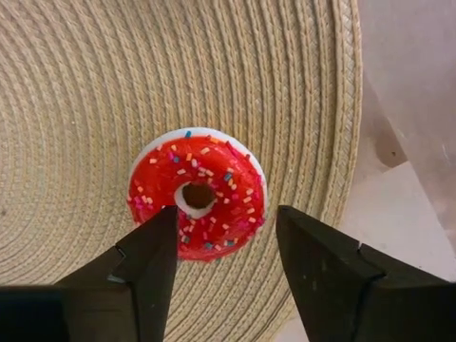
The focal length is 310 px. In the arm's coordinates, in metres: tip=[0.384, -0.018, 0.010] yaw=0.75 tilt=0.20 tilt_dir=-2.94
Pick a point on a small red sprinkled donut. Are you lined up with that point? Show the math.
Small red sprinkled donut: at (197, 171)
Where the gripper would land: (234, 221)
Error right in the image ≈ -0.013 m
Error up in the image ≈ 0.019 m
Image right, in the arm's axes = (cos(yaw), sin(yaw)) = (cos(0.75), sin(0.75)) = (0.732, 0.682)
Image up, in the arm's axes = (-sin(yaw), cos(yaw)) = (-0.682, 0.732)
Move = error right · image right + error up · image up = -0.013 · (0.732, 0.682) + 0.019 · (-0.682, 0.732) = (-0.022, 0.005) m
New position = tip + move = (0.384, -0.018) + (-0.022, 0.005) = (0.362, -0.013) m
Distance to move = √((-0.022)² + 0.005²) = 0.023 m
Lined up (within 0.02 m)? 0.023 ≥ 0.02, so no
